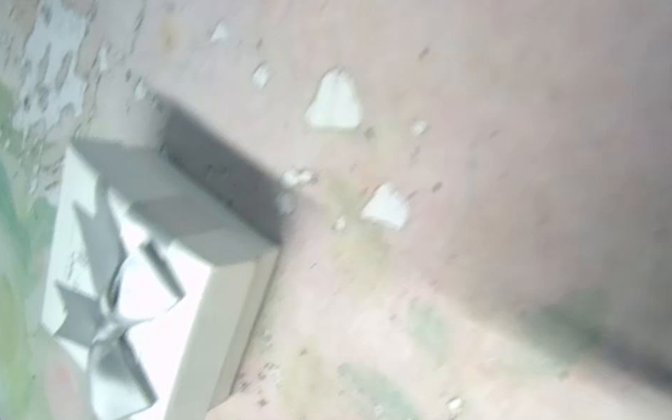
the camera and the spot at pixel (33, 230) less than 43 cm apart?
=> Yes
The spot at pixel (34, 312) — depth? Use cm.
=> 28.9 cm
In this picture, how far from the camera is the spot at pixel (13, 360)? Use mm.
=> 311 mm
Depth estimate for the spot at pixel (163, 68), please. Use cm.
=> 20.8 cm
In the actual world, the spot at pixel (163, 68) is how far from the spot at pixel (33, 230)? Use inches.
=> 5.0 in
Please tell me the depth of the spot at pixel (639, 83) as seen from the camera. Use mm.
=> 108 mm
